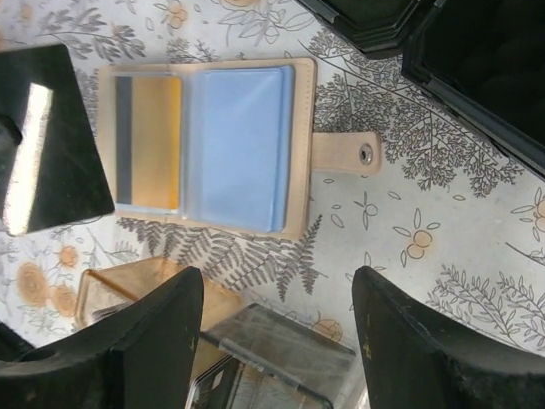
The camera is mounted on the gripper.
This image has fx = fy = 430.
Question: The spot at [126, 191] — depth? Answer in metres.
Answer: 0.299 m.

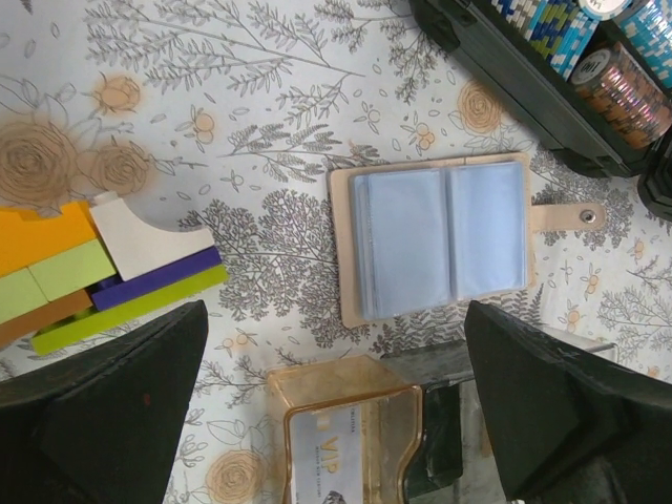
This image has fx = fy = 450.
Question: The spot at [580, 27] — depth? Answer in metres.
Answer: 0.264 m.

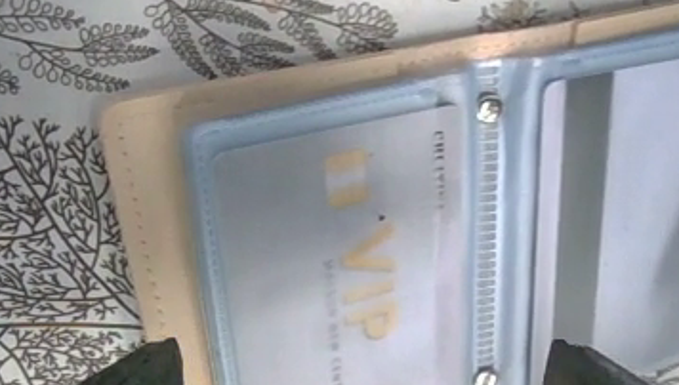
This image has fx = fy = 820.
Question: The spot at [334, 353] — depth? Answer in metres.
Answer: 0.175 m.

